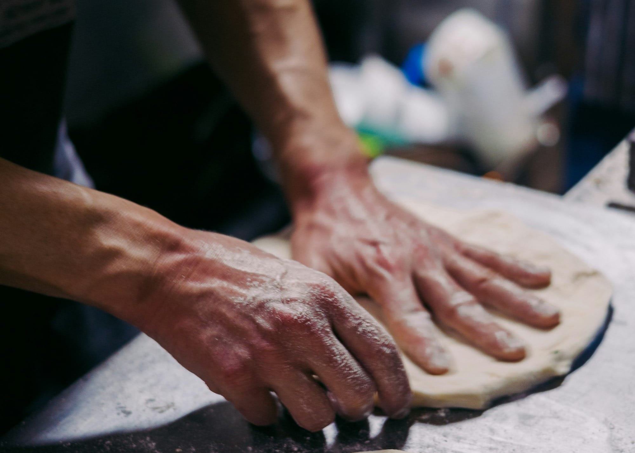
Q: Which is closer: the white blurred bottle at (487, 87), the raw dough disc? Use a full sentence.
A: Of the raw dough disc and the white blurred bottle at (487, 87), the one nearer the lens is the raw dough disc.
Q: Looking from the camera, how much further away is the spot at (455, 302) than the spot at (313, 338)? Round it. Use a full sentence.
A: The difference in camera distance, the spot at (455, 302) minus the spot at (313, 338), is 3 inches.
Q: Determine the distance from the white blurred bottle at (487, 87) to the raw dough disc at (541, 348). Round it. Reply in plain English.
A: Straight-line distance, the white blurred bottle at (487, 87) to the raw dough disc at (541, 348): 21 inches.
Q: I'm checking: the spot at (535, 315) further than 9 inches from the camera?
A: yep
Q: Can you tell how far the spot at (267, 195) is from the camera? Round it. Use a full sentence.
A: Seen from the camera, the spot at (267, 195) lies at a depth of 54 inches.
Q: I need the actual distance from the spot at (267, 195) to the spot at (535, 315), not the on-screen one. Round it. Use a full sentence.
A: Between the spot at (267, 195) and the spot at (535, 315), the distance is 33 inches.
